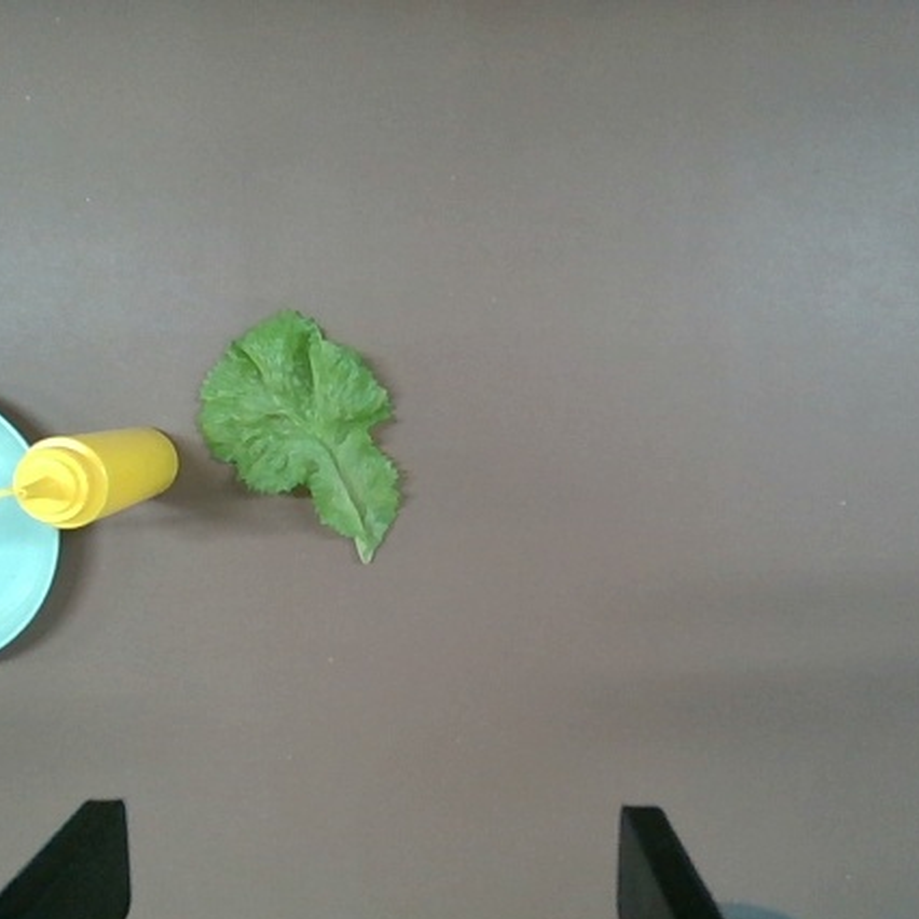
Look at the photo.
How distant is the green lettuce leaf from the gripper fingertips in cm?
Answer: 42
